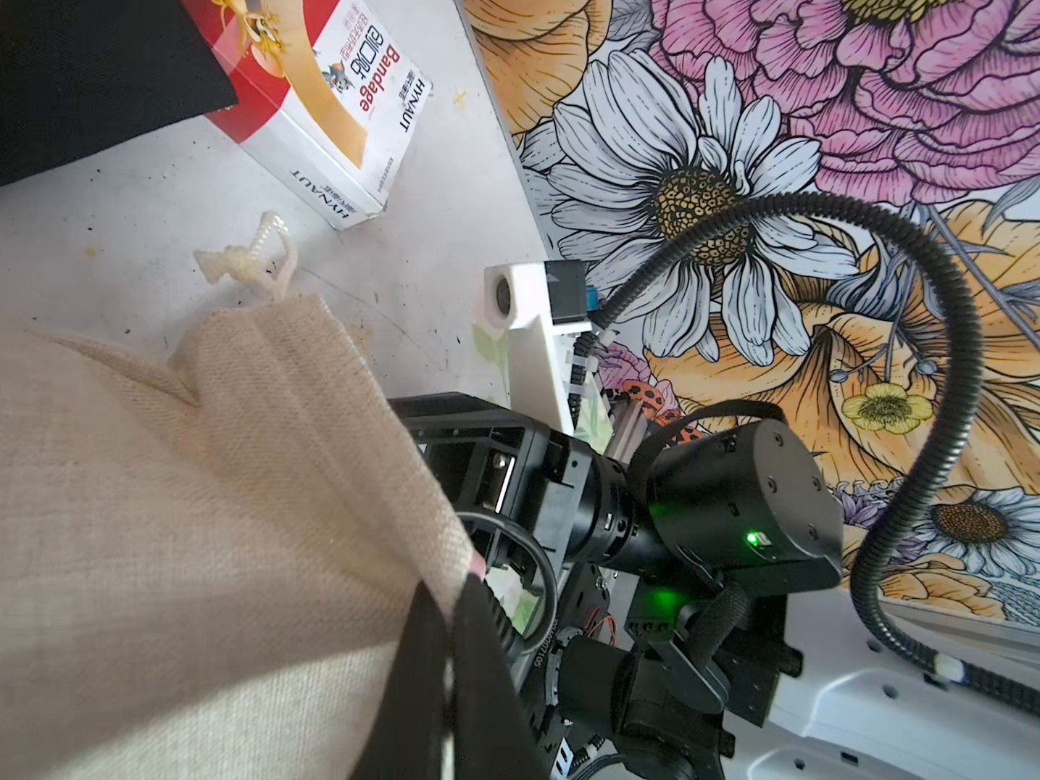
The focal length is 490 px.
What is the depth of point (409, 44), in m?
0.391
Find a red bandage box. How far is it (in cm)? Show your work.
Location: (331, 89)
Edge pixels: (224, 131), (373, 15)
Size in pixels = √((373 − 224)² + (131 − 15)²) = 189 px
Actual size ≈ 11.5 cm
Distance = focal length × actual size ÷ size in pixels = 490 × 11.5 ÷ 189 = 29.8 cm
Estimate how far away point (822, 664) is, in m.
0.246
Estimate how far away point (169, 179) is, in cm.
24.9
